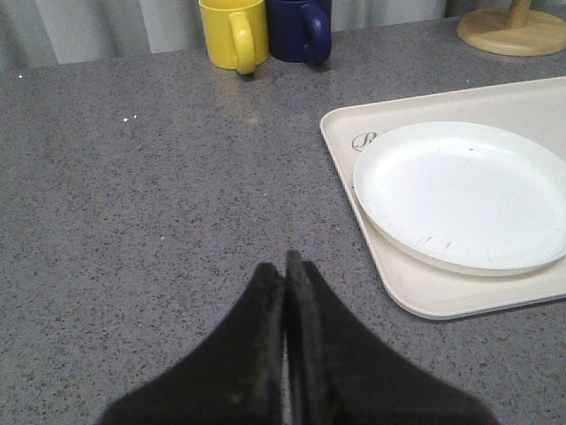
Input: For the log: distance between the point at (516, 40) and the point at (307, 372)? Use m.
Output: 0.637 m
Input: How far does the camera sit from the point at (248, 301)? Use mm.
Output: 95 mm
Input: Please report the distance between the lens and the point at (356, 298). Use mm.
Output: 312 mm
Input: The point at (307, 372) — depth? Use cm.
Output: 8.0 cm
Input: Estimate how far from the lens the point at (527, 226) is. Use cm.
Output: 35.0 cm
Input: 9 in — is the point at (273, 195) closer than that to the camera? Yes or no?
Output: No
